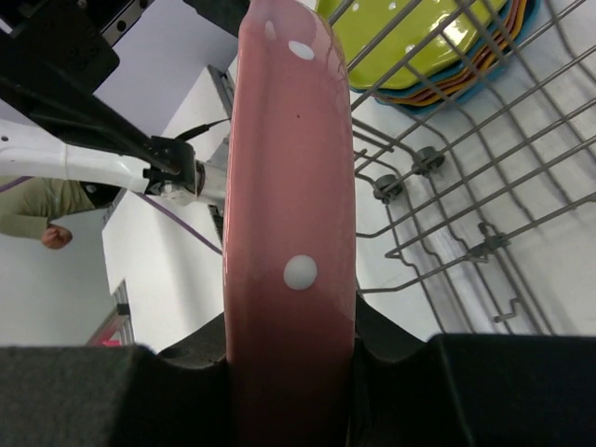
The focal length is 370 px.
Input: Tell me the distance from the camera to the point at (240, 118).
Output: approx. 75 mm
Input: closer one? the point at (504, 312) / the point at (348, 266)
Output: the point at (348, 266)
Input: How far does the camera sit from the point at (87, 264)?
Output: approx. 2284 mm
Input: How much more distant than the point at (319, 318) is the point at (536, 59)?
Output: approx. 264 mm
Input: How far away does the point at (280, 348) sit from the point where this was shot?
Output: approx. 69 mm
